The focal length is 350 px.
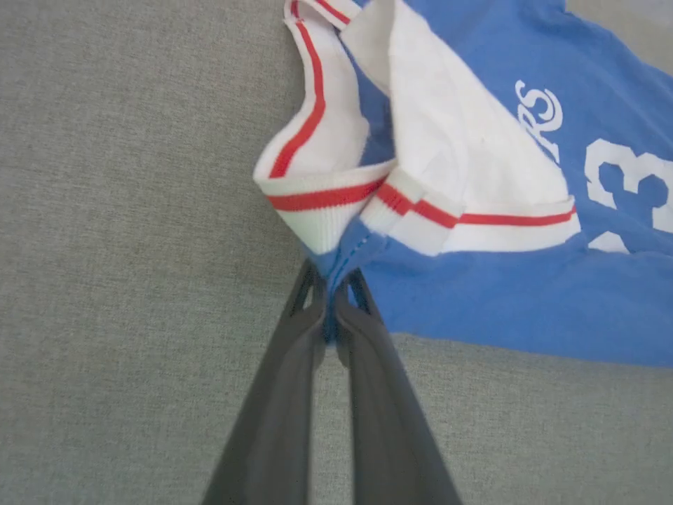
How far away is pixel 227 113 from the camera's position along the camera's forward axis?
174 mm

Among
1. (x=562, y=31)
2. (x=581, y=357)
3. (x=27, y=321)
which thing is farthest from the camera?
(x=562, y=31)

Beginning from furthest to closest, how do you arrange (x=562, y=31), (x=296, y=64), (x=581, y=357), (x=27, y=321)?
(x=562, y=31), (x=581, y=357), (x=296, y=64), (x=27, y=321)

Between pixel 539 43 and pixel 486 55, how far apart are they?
5.1cm

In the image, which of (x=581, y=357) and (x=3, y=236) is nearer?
(x=3, y=236)

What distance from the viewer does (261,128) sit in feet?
0.581

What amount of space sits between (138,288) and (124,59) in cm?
11.9

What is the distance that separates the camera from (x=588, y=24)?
242 millimetres

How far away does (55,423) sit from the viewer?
144 millimetres

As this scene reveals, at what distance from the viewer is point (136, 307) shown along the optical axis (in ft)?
0.508

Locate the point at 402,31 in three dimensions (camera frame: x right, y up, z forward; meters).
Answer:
(0.023, 0.077, 0.116)

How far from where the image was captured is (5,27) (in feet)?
0.500

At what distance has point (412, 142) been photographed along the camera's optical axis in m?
0.096

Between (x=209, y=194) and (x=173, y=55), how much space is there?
79 millimetres

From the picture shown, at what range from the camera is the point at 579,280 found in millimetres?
206

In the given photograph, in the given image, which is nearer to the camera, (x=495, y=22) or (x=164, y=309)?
(x=164, y=309)

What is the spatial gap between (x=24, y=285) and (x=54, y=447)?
7.5cm

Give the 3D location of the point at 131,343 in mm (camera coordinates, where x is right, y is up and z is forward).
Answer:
(-96, -42, 153)

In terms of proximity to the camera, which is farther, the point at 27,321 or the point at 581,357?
the point at 581,357

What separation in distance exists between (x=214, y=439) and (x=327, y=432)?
0.182 feet

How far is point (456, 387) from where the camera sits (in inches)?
7.66

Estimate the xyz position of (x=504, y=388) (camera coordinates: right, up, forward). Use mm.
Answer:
(97, -79, 203)

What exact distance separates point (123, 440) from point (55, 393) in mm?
37
